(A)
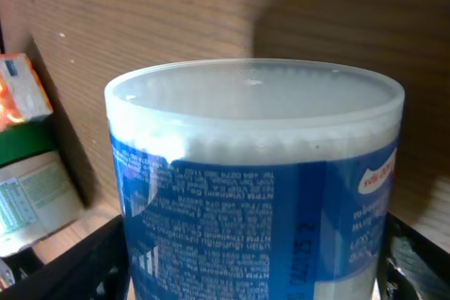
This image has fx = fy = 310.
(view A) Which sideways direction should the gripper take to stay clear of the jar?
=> Right
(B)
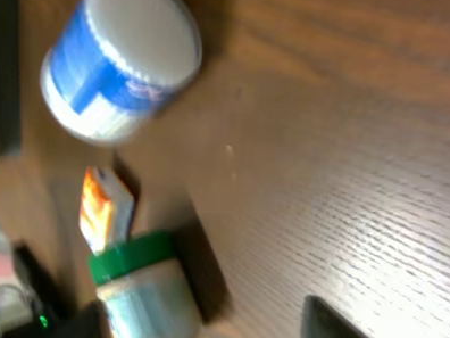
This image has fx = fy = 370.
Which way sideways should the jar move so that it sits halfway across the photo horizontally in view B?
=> Right
